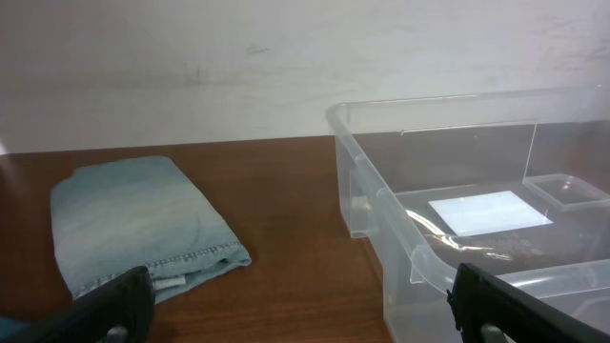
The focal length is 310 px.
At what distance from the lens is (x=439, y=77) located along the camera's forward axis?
1.946 ft

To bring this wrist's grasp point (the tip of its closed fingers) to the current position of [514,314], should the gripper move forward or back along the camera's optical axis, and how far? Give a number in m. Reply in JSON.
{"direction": "back", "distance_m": 0.027}

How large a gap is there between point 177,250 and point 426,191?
327mm

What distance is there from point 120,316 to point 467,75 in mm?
669

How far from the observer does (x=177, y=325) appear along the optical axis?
0.274 metres

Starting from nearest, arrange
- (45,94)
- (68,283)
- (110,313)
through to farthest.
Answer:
(110,313) < (68,283) < (45,94)

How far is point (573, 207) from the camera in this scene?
394 millimetres

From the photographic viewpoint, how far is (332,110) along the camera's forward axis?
350 millimetres

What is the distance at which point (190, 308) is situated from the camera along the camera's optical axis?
28.9cm

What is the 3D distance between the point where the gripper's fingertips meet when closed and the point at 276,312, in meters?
0.211

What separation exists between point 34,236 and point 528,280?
0.510m

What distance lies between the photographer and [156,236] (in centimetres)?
31.6

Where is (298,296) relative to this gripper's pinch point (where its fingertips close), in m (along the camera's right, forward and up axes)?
(-0.006, 0.202, -0.086)

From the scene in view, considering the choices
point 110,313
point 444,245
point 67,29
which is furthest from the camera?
point 67,29

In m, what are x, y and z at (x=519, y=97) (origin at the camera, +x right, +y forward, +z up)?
(0.275, 0.394, 0.097)

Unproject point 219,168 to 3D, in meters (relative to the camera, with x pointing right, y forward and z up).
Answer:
(-0.148, 0.530, 0.008)

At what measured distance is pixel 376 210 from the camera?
0.706ft

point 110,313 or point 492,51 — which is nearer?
point 110,313

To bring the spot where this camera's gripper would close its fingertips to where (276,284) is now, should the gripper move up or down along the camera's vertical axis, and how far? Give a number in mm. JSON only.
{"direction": "down", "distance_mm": 79}

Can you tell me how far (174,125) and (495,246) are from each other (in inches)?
22.05

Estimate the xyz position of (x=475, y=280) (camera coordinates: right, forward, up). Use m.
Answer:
(0.046, 0.084, -0.029)

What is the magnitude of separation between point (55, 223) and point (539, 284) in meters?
0.420

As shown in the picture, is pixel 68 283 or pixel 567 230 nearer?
pixel 68 283

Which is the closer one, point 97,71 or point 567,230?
point 567,230

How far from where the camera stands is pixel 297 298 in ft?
0.969

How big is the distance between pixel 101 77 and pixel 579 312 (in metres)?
0.686

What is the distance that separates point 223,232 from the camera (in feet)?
1.119
